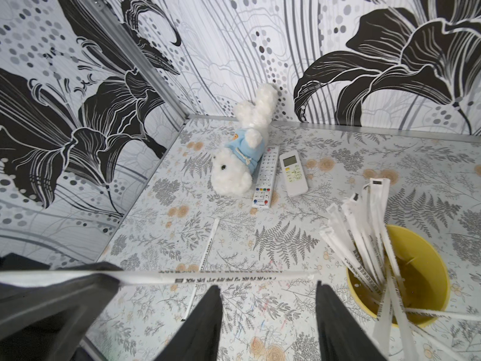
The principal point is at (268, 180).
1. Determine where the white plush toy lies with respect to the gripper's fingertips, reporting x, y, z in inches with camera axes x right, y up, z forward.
(-3.5, 4.0, 16.8)
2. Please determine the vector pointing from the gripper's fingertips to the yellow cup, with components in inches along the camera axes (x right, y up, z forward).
(8.8, -3.4, 7.6)
